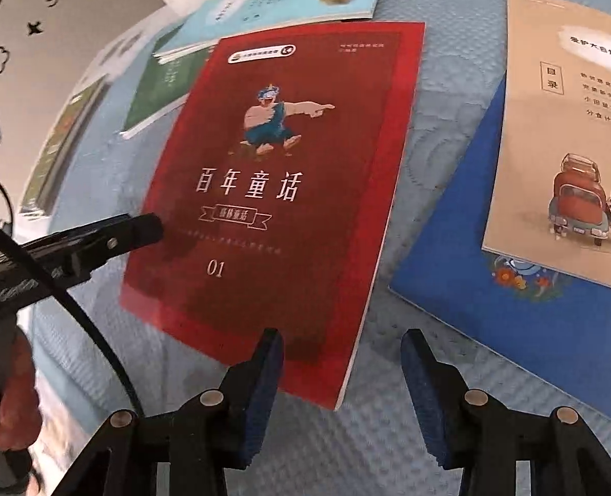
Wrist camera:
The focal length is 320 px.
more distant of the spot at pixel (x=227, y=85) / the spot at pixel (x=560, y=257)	the spot at pixel (x=227, y=85)
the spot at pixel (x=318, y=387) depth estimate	117 millimeters
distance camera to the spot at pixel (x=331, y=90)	159 millimeters
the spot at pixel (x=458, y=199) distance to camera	115 millimeters
